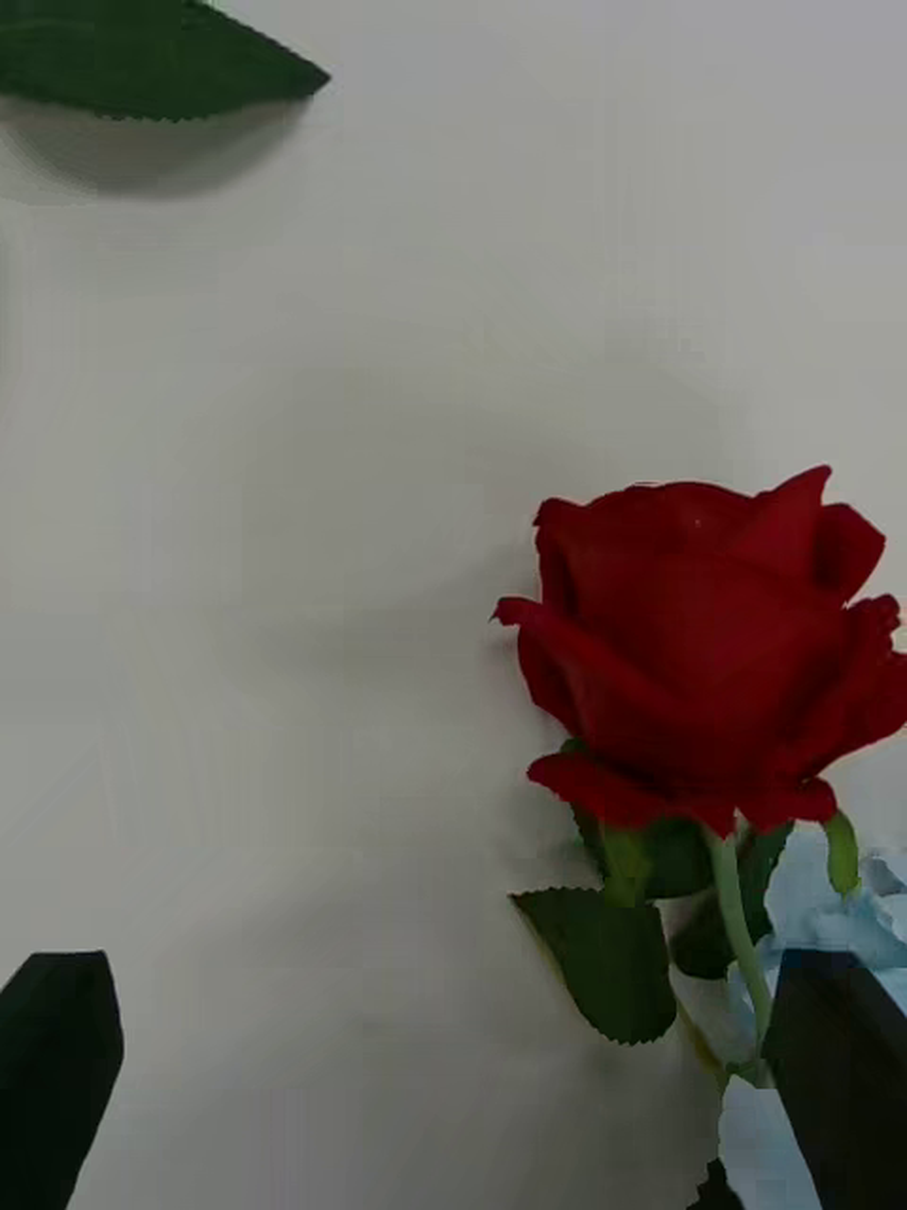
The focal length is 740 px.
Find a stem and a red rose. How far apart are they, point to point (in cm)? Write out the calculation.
Stem: pixel (722, 855), depth ≈ 17.5 cm
Red rose: pixel (707, 653), depth ≈ 12.6 cm
Gap across the image ≈ 5.5 cm
Depth gap = 17.5 − 12.6 = 4.9 cm
Distance = √(gap across the image² + depth gap²) = √(5.5² + 4.9²) = 7.4 cm
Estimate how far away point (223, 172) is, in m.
0.17
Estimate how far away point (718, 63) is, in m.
0.21
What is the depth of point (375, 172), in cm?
18.1
